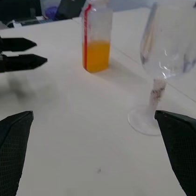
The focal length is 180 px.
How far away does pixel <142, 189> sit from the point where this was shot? Roughly 21.6 cm.
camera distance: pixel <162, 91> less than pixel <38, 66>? Yes.
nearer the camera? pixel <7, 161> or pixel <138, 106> Pixel <7, 161>.
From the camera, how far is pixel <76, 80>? Roughly 39.7 cm.
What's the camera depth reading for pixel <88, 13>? Roughly 35.8 cm.
